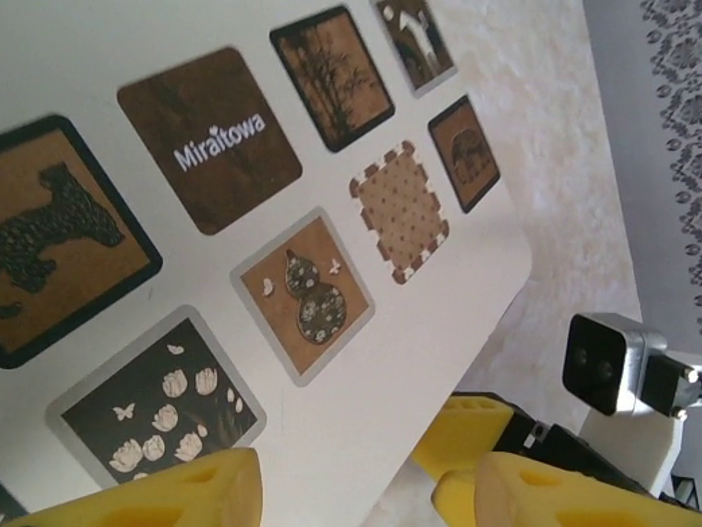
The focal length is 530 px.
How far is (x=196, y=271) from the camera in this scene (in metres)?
0.13

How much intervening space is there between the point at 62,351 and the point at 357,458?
0.289 ft

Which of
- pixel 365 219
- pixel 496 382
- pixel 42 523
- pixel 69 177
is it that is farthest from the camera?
pixel 496 382

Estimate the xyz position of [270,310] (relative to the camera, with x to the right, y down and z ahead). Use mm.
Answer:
(-21, 13, 142)

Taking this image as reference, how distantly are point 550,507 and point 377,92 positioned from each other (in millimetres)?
146

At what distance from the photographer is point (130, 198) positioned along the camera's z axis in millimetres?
120

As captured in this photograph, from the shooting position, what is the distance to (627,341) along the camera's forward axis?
226 millimetres

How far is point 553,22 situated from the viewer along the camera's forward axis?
1.629ft

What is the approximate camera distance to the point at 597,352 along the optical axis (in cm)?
24.4

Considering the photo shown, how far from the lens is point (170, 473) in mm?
79

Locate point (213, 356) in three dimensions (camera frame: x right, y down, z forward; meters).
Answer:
(-0.033, 0.023, 0.130)

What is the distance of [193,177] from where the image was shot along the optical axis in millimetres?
132

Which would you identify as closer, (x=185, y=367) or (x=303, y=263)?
(x=185, y=367)

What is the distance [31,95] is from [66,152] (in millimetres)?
13

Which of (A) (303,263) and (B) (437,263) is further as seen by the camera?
(B) (437,263)

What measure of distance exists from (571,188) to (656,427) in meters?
0.30

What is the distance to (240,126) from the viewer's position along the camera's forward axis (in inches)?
5.62

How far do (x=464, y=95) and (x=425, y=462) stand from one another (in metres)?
0.17

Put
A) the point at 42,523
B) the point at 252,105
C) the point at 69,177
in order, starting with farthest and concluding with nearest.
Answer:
1. the point at 252,105
2. the point at 69,177
3. the point at 42,523

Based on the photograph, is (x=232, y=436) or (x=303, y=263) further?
(x=303, y=263)

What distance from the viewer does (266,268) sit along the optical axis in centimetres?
14.3

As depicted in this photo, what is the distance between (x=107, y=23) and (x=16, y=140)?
0.04 metres

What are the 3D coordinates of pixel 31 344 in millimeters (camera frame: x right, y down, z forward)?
(-62, 16, 104)
